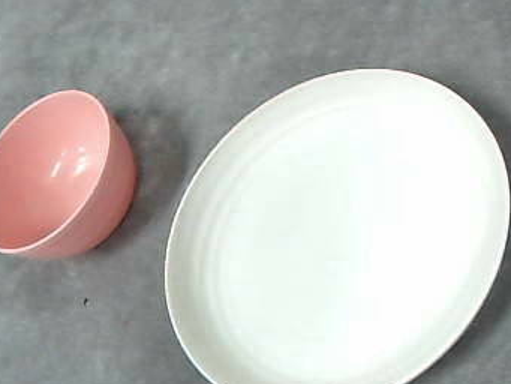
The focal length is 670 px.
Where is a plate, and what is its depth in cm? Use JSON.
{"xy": [339, 239], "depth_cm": 37.7}
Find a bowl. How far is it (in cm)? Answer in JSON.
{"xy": [56, 179], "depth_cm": 50.1}
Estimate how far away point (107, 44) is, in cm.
55.7
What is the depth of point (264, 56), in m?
0.468
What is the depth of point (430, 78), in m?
0.398
